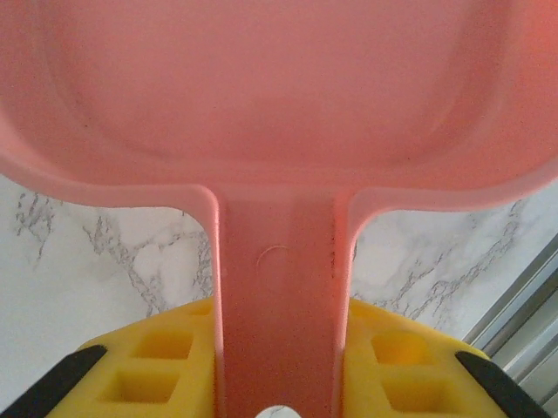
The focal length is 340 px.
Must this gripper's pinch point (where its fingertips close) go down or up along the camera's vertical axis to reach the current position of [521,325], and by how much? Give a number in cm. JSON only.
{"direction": "down", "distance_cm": 3.5}

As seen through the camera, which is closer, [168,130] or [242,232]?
[242,232]

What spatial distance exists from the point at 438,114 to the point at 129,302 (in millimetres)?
145

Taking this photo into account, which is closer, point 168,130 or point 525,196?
point 525,196

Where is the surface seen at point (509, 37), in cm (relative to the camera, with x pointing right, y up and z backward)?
(5.7, 4.2, -8.2)

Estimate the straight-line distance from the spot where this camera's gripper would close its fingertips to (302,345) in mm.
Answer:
27

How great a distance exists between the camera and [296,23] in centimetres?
8.6

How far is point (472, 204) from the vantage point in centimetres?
6.1

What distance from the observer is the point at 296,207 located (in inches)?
2.51

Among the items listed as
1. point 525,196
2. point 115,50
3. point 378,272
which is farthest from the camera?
point 378,272

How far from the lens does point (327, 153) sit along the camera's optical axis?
92mm

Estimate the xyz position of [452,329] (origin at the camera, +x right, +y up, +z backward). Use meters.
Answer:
(0.091, -0.064, -0.178)

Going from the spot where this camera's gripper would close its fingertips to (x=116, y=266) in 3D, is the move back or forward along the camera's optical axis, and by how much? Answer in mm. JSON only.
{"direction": "forward", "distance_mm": 52}

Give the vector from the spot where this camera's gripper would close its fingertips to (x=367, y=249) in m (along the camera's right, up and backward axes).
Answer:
(0.040, 0.011, -0.059)

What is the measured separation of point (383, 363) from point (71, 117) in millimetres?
93

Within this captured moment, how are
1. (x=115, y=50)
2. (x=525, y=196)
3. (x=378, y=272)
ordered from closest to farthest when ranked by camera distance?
(x=525, y=196) < (x=115, y=50) < (x=378, y=272)

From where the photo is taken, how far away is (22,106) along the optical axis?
0.07 metres

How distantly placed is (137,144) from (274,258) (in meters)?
0.05

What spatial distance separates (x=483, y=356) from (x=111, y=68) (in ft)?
0.35

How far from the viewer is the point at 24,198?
13.3 cm

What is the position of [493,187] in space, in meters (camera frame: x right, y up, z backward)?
(0.040, 0.004, -0.062)

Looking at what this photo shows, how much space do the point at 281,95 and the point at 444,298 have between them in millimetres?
137

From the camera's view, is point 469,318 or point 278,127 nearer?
point 278,127

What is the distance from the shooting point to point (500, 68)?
0.273 ft

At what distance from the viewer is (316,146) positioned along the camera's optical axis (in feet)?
0.30

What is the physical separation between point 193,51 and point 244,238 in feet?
0.17

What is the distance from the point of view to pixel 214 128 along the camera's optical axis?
0.09 m
